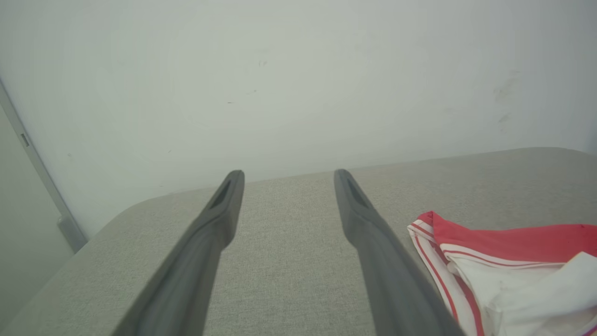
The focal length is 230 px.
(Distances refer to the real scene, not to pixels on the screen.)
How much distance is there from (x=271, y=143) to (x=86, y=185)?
611 mm

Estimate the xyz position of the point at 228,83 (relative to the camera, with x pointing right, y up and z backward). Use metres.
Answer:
(-0.186, 0.206, -0.618)

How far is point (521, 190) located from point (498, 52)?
1.639ft

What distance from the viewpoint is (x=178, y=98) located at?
62.5 cm

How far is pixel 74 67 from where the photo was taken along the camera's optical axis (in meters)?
0.575

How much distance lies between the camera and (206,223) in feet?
0.253

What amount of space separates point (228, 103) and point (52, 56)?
1.530 ft

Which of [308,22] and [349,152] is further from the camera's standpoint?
[349,152]

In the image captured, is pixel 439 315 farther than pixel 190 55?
No

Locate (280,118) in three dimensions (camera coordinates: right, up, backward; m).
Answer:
(-0.051, 0.118, -0.663)

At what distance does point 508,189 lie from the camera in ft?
1.226

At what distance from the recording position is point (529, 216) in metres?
0.308

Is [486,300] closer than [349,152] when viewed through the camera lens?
Yes

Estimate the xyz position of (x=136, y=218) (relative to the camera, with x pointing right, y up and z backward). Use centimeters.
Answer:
(-32.2, -11.8, -45.0)

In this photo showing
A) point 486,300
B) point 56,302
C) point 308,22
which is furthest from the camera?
point 308,22

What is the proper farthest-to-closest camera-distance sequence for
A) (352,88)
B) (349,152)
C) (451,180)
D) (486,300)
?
(349,152) → (352,88) → (451,180) → (486,300)

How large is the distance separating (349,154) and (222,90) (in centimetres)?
41.9

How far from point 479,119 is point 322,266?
0.754 m

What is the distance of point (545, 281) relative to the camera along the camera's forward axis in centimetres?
19.9

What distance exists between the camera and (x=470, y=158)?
0.518 m

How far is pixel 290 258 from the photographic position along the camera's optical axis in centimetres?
29.3

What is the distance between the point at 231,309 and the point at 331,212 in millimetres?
197

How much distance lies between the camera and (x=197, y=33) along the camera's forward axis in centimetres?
56.9
